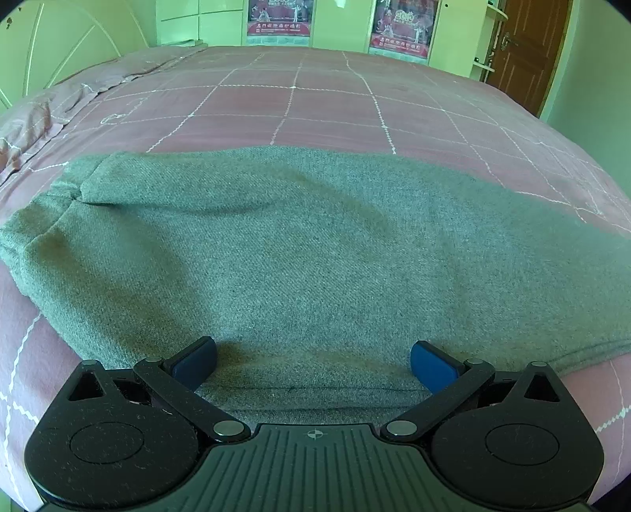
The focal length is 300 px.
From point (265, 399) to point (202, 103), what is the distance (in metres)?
0.478

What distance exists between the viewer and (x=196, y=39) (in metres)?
1.277

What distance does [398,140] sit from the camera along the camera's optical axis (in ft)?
1.204

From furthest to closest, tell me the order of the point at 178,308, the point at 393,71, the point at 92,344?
the point at 393,71 → the point at 178,308 → the point at 92,344

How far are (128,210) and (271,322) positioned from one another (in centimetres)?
13.8

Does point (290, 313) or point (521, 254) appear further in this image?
point (521, 254)

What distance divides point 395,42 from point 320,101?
154.1cm

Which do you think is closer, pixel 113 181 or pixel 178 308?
pixel 178 308

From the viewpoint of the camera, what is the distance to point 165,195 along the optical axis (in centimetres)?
18.3

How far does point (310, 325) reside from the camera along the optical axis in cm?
15.1

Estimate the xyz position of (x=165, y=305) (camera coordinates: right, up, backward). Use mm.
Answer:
(-81, -17, -147)

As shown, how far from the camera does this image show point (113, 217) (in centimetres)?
17.2

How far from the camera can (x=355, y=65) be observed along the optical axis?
0.716 meters

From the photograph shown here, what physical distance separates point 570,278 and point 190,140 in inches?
17.24

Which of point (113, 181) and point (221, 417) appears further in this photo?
point (113, 181)

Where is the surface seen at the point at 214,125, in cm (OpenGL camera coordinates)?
(-13.8, 20.5, -35.5)

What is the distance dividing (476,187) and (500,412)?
26.2cm

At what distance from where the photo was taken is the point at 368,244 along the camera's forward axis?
7.68 inches

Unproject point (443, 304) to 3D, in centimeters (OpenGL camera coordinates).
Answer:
(7.6, -1.7, -16.5)

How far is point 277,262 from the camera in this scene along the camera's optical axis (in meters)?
0.178

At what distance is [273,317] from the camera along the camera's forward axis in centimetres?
15.2

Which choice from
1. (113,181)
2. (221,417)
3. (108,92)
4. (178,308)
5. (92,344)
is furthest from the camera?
(108,92)

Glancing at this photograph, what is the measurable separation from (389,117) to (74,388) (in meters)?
0.500
